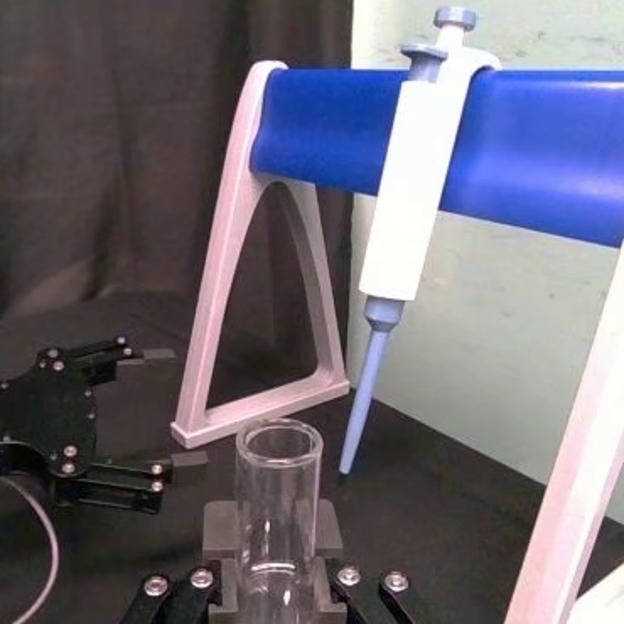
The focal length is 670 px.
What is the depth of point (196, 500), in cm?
45.5
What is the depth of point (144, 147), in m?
0.784
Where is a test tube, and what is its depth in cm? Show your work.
Pixel: (279, 532)
Opposite edges: (234, 538), (315, 539)
Apparent size = sqrt((315 - 234)^2 + (539 - 538)^2) = 81 px
Real size ≈ 1.8 cm
Distance from the camera = focal length * real size / apparent size = 670 * 1.8 / 81 = 14.9 cm
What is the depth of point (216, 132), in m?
0.792
